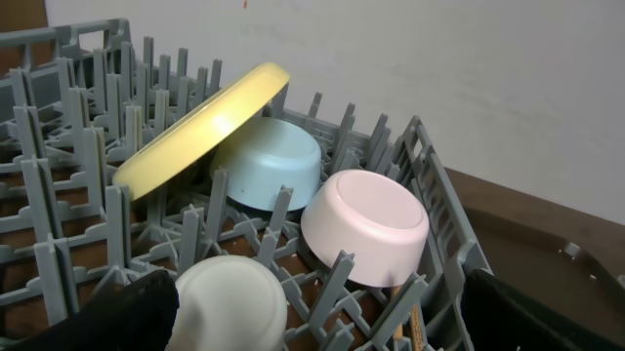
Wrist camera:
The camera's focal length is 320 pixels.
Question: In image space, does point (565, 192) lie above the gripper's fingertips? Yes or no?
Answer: yes

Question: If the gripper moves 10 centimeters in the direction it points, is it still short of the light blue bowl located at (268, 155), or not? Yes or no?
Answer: yes

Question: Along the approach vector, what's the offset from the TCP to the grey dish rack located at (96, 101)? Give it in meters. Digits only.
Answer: 0.339

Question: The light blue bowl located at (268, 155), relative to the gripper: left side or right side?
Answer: left

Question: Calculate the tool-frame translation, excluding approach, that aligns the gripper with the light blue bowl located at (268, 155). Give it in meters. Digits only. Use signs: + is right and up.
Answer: -0.041, -0.037

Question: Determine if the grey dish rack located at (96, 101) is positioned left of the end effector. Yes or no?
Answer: yes

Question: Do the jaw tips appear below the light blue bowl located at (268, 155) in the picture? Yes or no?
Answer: yes

